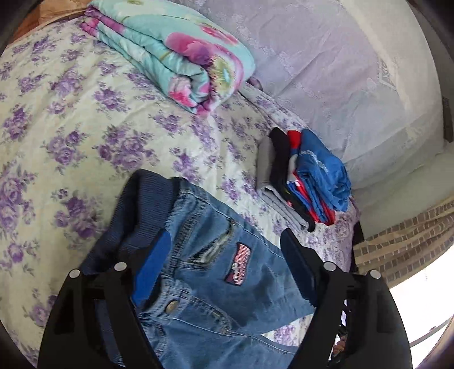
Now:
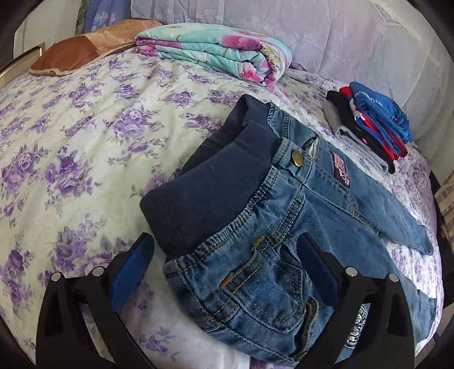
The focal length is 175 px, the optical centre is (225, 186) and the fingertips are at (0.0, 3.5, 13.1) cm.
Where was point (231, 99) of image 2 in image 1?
[126, 155]
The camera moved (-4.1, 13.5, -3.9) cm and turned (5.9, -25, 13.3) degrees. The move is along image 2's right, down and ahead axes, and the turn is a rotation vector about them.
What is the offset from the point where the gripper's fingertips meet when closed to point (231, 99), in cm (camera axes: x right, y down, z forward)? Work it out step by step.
Same point in image 1: (126, 155)
Lens distortion: too large to triangulate
Estimated depth ~ 24.9 cm
Right of the camera ~ 1.0 cm
Down from the camera ~ -13.5 cm
From the fingertips = (right, down, depth) - fingertips = (1.0, -13.5, 24.9) - (0.0, 3.5, 13.1) = (1.0, -17.0, 11.8) cm
If I closed now, would that point be between the fingertips? no
